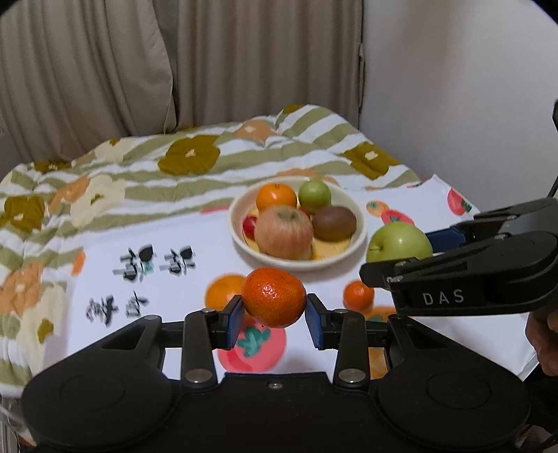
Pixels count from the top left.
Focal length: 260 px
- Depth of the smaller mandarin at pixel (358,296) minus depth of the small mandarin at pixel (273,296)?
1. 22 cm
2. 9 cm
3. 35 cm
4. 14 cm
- 4.
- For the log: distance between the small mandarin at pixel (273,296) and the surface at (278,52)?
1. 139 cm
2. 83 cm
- 1.
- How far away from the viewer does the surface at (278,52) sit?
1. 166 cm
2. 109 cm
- 2.
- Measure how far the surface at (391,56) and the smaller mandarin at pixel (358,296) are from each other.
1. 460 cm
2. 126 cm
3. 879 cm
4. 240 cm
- 2.
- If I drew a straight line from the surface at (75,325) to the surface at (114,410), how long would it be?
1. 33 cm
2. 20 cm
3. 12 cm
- 1.
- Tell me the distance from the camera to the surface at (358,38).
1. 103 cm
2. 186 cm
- 1.
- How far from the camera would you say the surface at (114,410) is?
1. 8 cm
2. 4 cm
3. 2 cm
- 2.
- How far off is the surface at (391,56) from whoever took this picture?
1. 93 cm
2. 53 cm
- 1.
